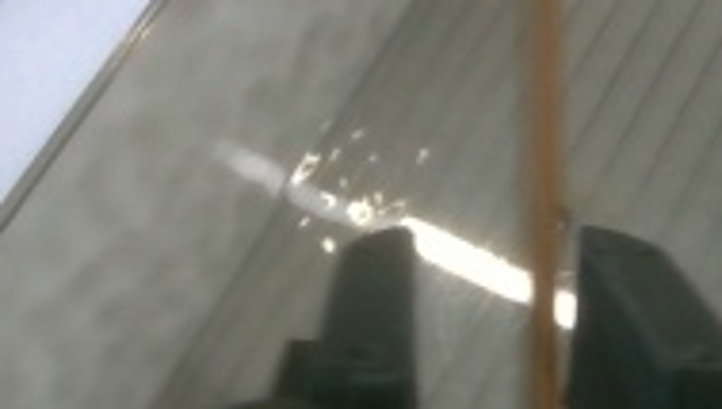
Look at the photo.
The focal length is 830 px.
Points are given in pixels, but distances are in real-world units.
Can you measure the spot at pixel (322, 242) to the spot at pixel (284, 59)? Use a full sentence. Going straight from the spot at pixel (322, 242) to the spot at pixel (284, 59) covers 50 millimeters.
The spot at pixel (322, 242) — depth? Use a full sentence. In this image, the depth of the spot at pixel (322, 242) is roughly 228 millimeters.
Is it more than 170 millimeters from the camera to the spot at pixel (628, 311)? (Y/N) N
Is the spot at pixel (284, 59) more distant from the camera than 99 millimeters? (Y/N) Y
I need to know which of the spot at pixel (51, 250) and the spot at pixel (169, 296) is farther from the camera. Use a full sentence. Ranking the spot at pixel (51, 250) and the spot at pixel (169, 296) by depth, the farther comes out as the spot at pixel (169, 296).
Please report the distance between the lens and the spot at pixel (135, 368). Use a full sentence. The depth of the spot at pixel (135, 368) is 217 millimeters.
In this image, is the spot at pixel (555, 353) over 300 millimeters away from the camera? (Y/N) N
